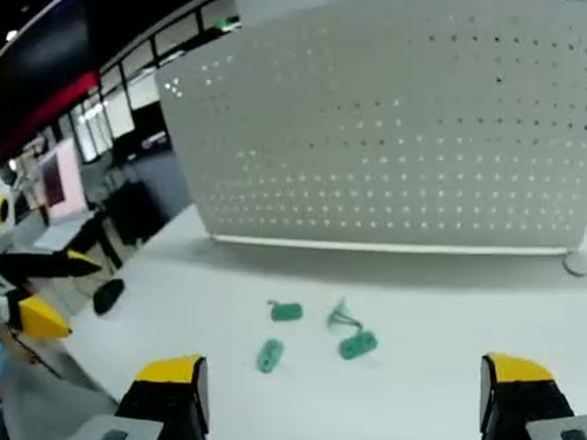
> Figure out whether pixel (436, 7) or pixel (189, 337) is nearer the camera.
pixel (436, 7)
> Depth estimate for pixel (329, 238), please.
48.8cm
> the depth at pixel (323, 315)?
36.9cm
